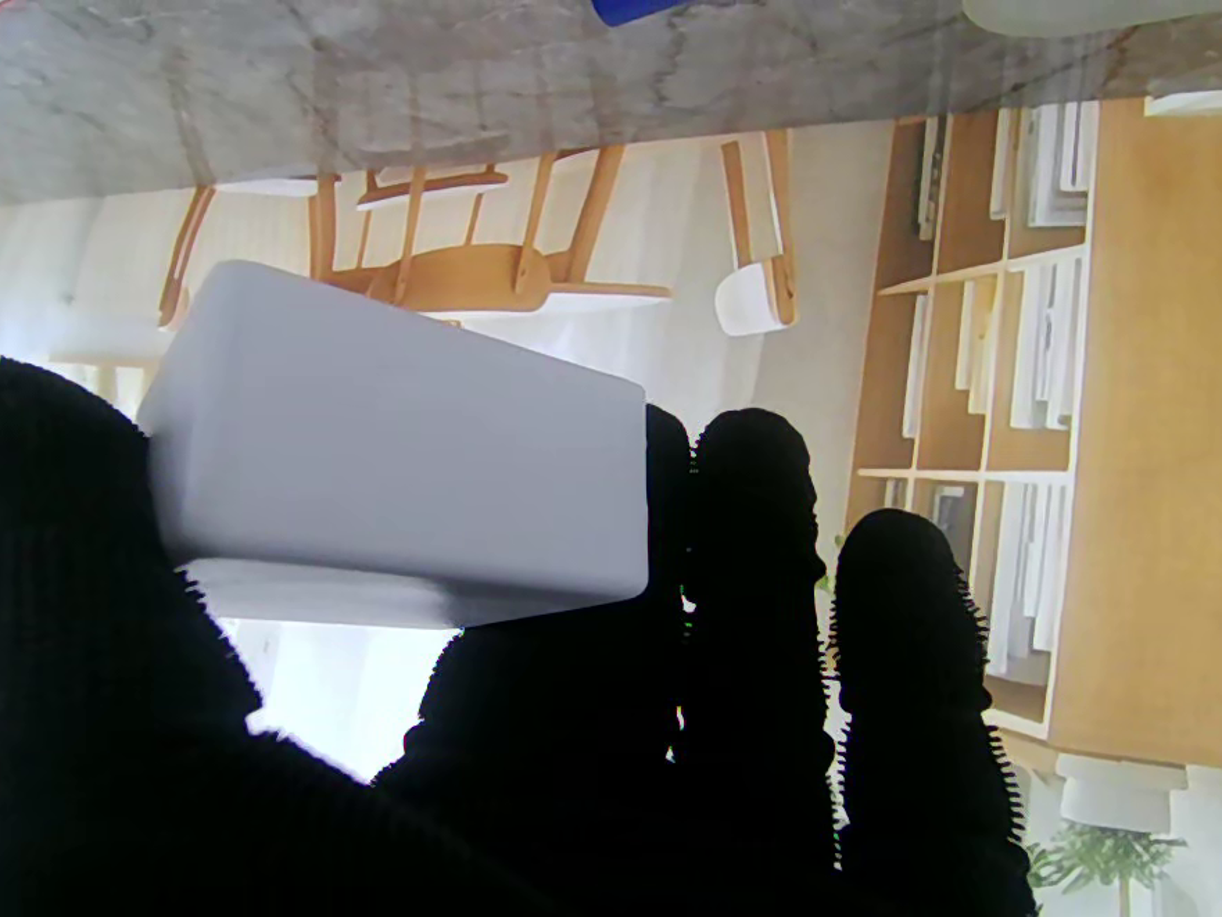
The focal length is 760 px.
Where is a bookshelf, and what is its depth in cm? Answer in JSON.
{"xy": [1167, 416], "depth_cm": 38.7}
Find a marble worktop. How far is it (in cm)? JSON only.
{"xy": [402, 81], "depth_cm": 45.9}
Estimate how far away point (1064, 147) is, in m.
0.429
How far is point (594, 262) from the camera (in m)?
0.541
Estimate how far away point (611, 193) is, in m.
0.546
